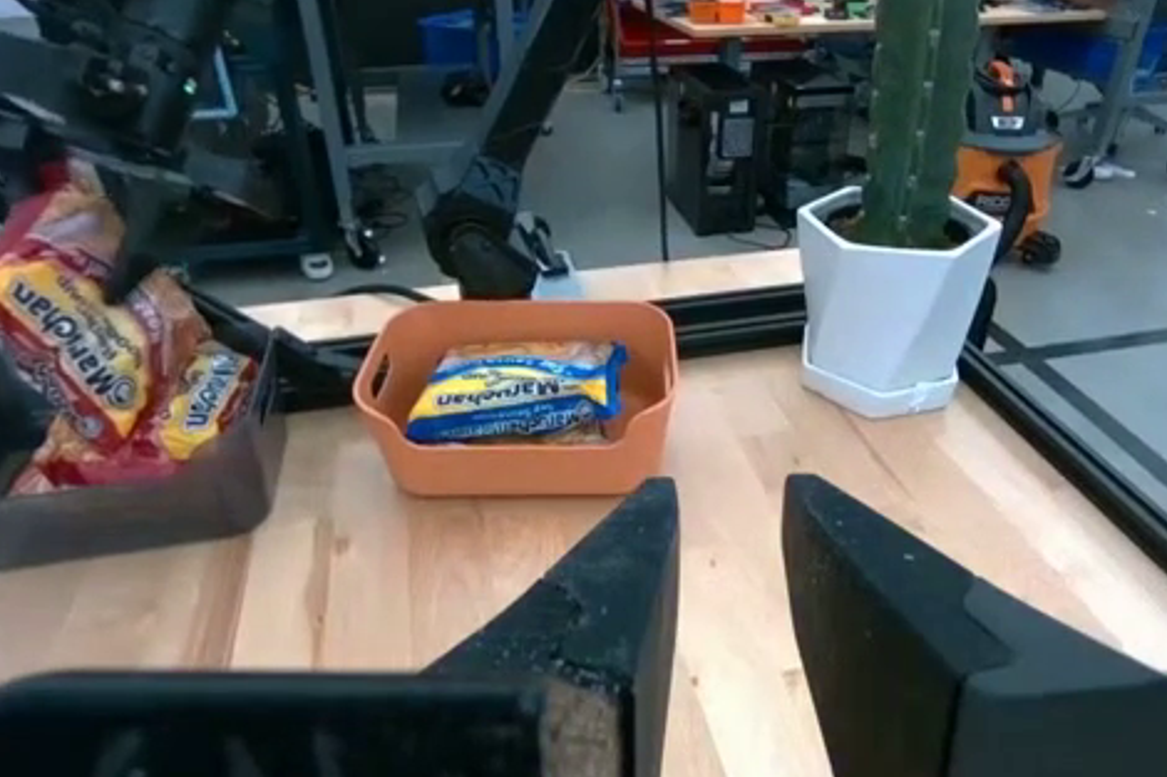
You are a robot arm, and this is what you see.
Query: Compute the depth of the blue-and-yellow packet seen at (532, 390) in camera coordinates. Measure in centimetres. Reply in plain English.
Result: Seen from the camera, the blue-and-yellow packet seen at (532, 390) lies at a depth of 49.9 cm.
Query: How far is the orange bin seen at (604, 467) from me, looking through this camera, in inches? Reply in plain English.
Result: The orange bin seen at (604, 467) has a depth from the camera of 19.9 in.
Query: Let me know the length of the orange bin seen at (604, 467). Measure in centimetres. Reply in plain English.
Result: At full length, the orange bin seen at (604, 467) measures close to 21.5 cm.
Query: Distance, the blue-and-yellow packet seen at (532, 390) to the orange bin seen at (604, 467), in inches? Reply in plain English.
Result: The orange bin seen at (604, 467) lies at a distance from the blue-and-yellow packet seen at (532, 390) of about 2.6 in.
